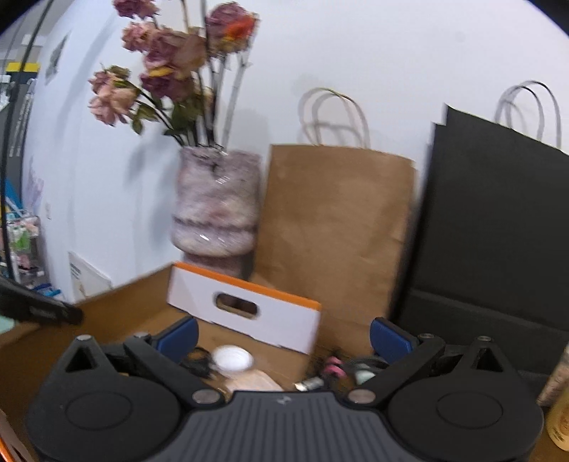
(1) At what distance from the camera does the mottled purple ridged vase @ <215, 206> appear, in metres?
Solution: 0.341
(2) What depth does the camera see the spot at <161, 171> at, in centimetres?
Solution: 53.9
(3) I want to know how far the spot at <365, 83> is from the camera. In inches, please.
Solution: 13.0
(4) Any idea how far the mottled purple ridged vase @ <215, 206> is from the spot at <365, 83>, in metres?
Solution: 0.294
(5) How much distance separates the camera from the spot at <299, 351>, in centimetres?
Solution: 33.2
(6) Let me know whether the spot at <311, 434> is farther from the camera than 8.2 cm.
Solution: no
